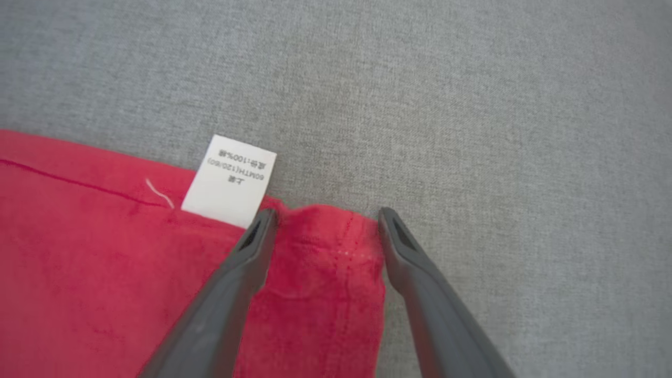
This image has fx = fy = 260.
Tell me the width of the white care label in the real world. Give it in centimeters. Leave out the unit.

2.7

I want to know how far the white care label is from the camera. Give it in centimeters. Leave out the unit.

9.9

